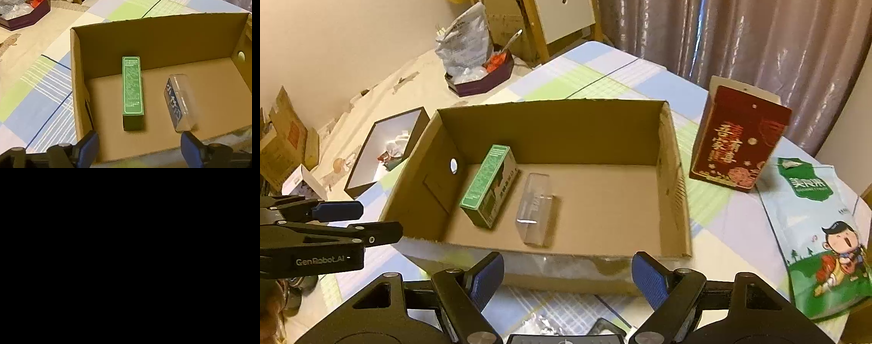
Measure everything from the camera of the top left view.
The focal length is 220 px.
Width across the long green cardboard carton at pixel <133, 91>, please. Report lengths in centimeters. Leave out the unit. 3.1
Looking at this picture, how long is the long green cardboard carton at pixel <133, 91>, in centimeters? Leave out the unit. 12.7
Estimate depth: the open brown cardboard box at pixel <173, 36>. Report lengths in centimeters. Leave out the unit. 37.7
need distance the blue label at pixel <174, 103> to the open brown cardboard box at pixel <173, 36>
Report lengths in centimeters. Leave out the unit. 12.0
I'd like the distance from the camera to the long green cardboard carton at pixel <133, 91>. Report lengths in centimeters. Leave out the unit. 33.4
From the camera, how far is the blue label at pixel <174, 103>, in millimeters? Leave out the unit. 346
